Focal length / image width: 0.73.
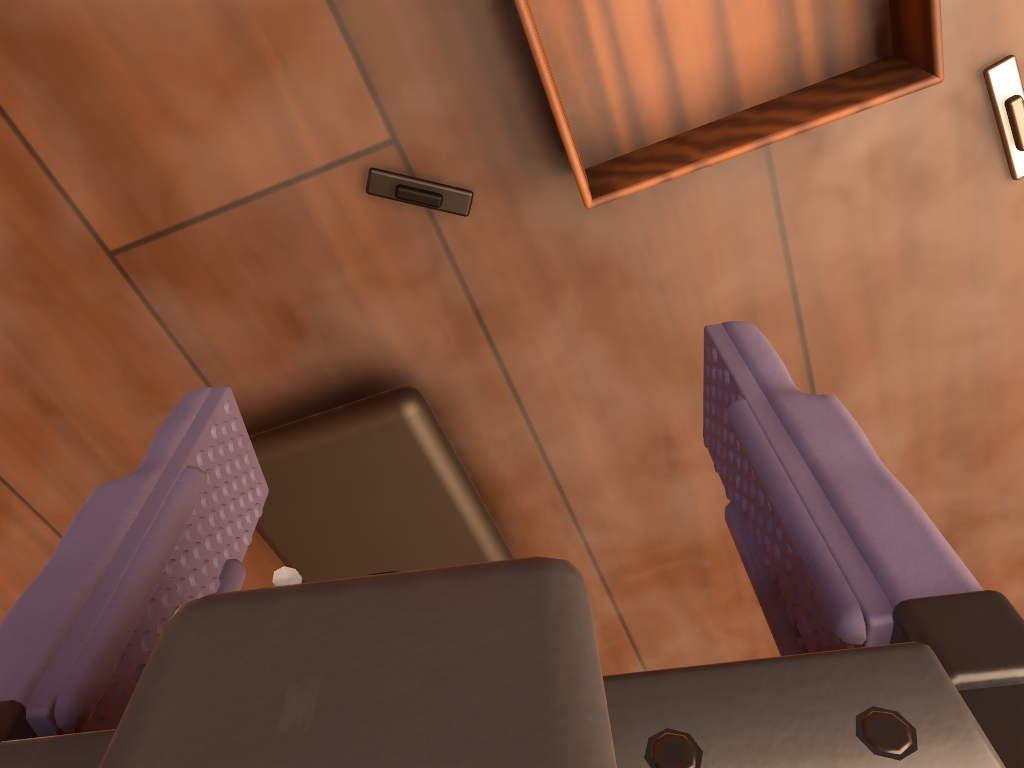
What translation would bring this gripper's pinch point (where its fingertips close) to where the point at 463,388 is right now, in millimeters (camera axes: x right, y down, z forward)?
(-13, -4, 165)

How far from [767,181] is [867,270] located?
58 millimetres

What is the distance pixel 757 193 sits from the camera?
0.27 meters

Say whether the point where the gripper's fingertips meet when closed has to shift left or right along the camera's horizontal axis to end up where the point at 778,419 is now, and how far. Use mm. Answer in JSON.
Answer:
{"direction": "right", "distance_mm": 50}

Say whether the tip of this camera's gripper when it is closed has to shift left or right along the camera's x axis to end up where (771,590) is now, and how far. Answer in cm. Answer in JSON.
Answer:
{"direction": "right", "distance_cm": 4.9}

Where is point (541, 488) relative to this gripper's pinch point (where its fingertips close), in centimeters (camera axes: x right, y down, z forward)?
(2.2, 4.3, 19.9)

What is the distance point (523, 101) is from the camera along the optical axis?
0.26 meters

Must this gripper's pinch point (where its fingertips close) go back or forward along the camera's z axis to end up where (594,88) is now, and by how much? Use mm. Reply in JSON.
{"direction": "forward", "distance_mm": 90}

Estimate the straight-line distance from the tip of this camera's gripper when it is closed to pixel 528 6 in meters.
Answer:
0.13

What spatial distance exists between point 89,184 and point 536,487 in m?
0.22

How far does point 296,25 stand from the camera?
24.1 cm

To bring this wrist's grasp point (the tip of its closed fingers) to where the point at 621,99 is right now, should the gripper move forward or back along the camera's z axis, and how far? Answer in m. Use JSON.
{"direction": "forward", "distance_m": 0.092}

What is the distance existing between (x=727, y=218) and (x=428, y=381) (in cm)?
13.6

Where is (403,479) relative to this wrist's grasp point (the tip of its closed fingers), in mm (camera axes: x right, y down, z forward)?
(-37, 34, 156)

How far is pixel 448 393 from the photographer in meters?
0.33

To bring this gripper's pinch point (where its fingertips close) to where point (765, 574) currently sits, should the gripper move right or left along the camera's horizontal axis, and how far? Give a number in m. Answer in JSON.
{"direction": "right", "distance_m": 0.049}

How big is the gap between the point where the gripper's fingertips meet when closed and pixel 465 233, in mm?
139

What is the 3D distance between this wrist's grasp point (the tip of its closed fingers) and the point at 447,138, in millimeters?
139

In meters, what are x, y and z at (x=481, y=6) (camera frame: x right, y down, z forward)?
(-0.010, -0.119, 0.238)

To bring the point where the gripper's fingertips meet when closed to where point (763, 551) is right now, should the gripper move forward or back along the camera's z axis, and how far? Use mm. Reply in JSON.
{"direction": "back", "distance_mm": 35}
